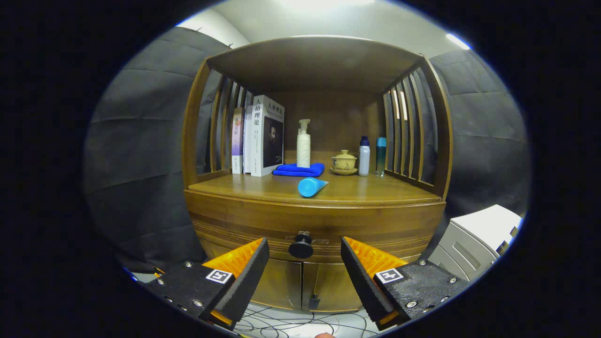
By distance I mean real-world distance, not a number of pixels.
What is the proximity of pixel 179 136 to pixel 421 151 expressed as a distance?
1.090m

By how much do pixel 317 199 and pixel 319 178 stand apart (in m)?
0.187

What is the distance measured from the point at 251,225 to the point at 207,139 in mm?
724

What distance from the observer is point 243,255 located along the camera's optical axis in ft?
0.344

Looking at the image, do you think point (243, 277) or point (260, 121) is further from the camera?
point (260, 121)

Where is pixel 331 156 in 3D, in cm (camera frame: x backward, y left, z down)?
(-55.6, -10.4, -8.0)

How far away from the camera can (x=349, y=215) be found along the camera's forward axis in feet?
0.670

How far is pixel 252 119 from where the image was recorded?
396mm

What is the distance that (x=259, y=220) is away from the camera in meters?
0.225

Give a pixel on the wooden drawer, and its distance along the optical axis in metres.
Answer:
(314, 227), 0.213 metres

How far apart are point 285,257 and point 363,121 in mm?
551

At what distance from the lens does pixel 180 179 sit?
0.677 metres

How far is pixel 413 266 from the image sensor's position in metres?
0.059

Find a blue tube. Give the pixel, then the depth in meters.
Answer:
[312,186], 0.231 meters

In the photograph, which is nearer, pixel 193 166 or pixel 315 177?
pixel 193 166

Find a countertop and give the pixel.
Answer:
(375, 190)

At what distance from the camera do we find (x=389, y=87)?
392 millimetres

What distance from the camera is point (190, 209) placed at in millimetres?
247

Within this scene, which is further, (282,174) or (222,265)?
(282,174)

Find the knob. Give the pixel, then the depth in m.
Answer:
(301, 247), 0.181 m

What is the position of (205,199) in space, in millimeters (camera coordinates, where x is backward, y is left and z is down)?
(-236, 178, 51)
